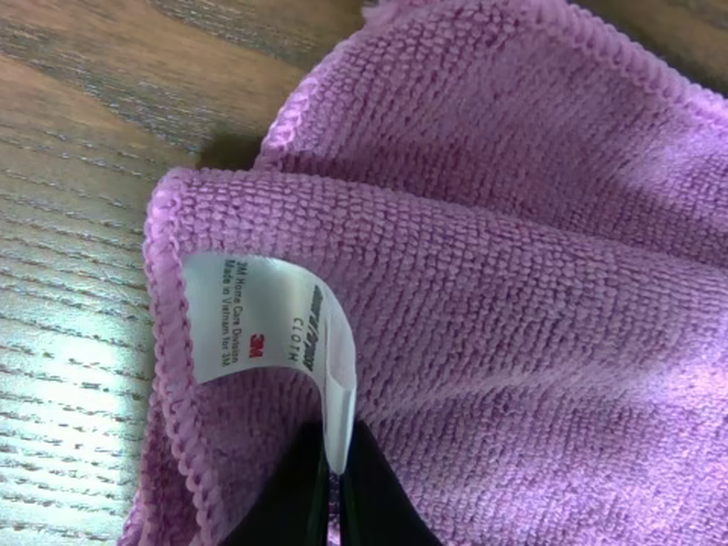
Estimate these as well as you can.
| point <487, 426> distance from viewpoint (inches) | 4 |
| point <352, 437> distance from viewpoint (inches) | 3 |
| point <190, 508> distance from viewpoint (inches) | 3 |
